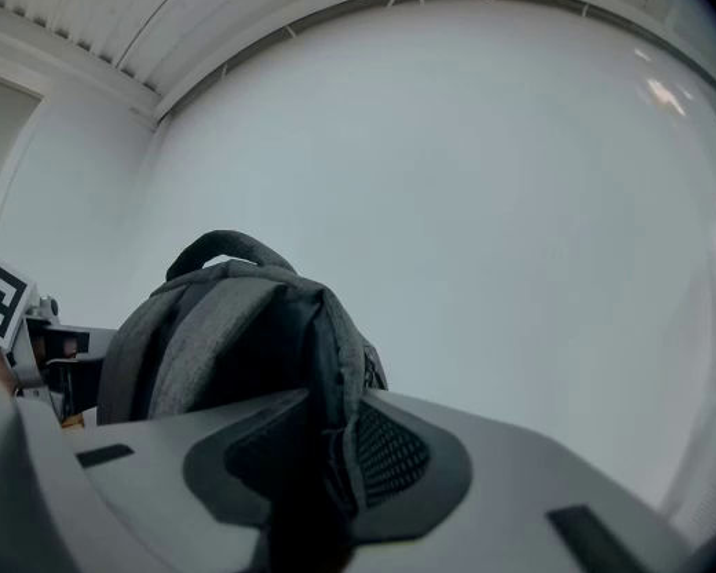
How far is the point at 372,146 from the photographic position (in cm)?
49.9

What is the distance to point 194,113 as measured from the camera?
88.1 cm

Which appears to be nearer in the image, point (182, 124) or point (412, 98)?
point (412, 98)

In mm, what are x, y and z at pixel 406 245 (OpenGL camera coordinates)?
(107, 87, -447)

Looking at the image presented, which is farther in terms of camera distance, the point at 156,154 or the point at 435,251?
the point at 156,154

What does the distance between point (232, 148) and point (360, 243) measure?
2.428 feet

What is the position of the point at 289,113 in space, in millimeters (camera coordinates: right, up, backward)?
(-234, 646, -609)

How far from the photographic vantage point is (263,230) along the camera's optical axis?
1.844ft

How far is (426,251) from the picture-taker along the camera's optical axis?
43.4 centimetres

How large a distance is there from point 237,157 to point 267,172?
228 mm

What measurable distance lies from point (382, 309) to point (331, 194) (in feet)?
1.05

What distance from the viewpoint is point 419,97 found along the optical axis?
0.48 m

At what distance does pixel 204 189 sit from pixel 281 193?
0.46m

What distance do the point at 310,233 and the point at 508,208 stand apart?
1.534 feet

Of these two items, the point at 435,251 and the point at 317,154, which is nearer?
the point at 435,251

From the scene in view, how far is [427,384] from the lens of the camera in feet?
1.31

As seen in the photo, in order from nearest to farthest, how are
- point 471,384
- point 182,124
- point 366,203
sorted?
point 471,384, point 366,203, point 182,124

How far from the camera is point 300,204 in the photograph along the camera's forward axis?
0.54 m

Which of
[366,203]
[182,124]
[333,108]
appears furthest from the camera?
[182,124]

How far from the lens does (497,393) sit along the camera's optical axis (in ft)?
1.17

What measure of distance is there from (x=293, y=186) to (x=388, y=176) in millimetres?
275

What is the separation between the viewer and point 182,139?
2.815ft

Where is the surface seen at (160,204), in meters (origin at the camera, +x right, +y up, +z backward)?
(-1.083, 0.461, -0.803)
